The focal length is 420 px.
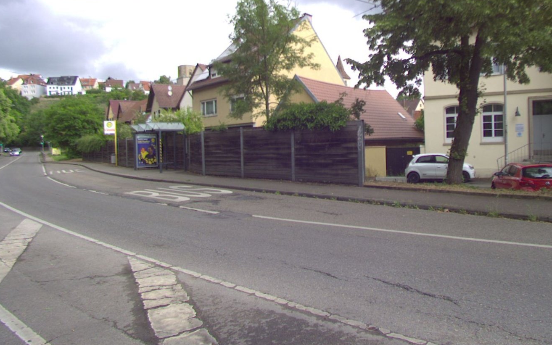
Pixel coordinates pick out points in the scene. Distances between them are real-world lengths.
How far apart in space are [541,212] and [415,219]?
229 centimetres

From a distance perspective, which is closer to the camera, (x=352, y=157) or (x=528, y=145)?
(x=352, y=157)

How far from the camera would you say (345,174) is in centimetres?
1367

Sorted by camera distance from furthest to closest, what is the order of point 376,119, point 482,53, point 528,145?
point 376,119, point 528,145, point 482,53

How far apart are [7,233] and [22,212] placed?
2967mm

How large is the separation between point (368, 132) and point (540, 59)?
5847 millimetres

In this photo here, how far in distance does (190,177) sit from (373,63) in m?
9.66

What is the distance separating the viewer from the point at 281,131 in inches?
623

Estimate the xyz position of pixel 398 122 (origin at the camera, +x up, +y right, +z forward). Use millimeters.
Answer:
(4024, 10218, 34439)

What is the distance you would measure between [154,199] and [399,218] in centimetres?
802

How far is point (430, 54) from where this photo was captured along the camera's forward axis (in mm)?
14350

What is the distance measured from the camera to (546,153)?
74.7ft

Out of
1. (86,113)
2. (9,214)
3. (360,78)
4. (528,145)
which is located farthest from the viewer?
(86,113)

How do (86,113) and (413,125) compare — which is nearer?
(413,125)

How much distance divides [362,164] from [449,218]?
5.01 metres

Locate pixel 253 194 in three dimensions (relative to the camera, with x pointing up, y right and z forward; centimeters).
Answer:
(-66, -71, 1338)

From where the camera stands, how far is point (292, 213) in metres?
9.72

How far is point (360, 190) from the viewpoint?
12.4 m

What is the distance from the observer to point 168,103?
56865 mm

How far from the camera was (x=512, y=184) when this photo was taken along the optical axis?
14.0 meters

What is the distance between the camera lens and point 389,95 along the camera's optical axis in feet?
126

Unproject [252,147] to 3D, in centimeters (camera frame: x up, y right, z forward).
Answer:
(99, -95, 1712)

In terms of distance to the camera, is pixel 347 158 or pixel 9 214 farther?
pixel 347 158
